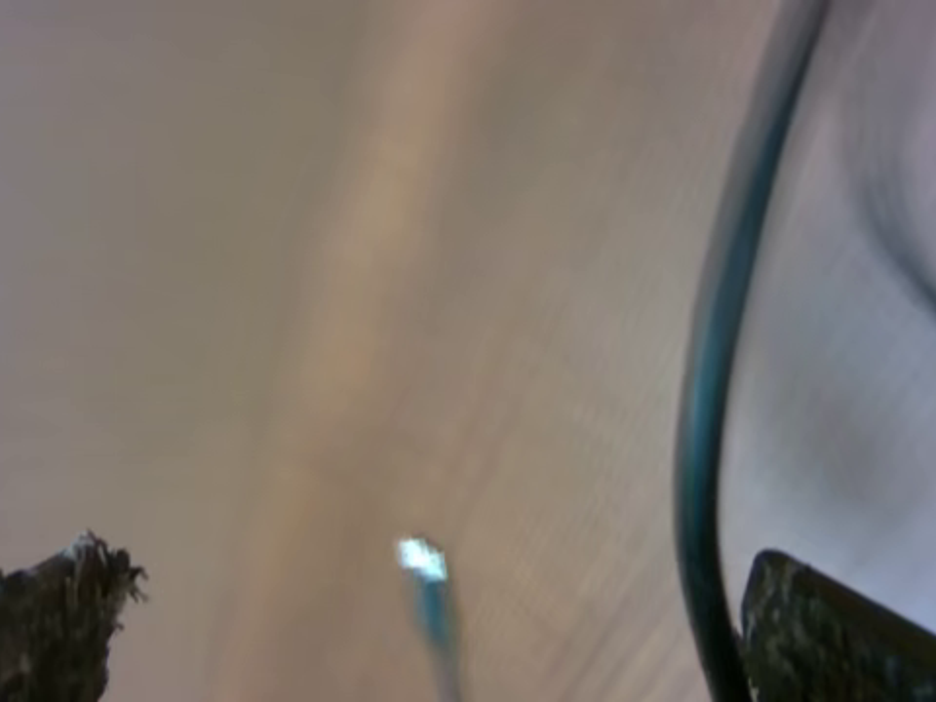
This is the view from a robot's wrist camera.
Projected onto the approach axis, the distance from the fingertips to the metal-tipped plug at 420,558 comes to 18cm.
Aligning the TCP with the metal-tipped plug at 420,558 requires a shift to the left.
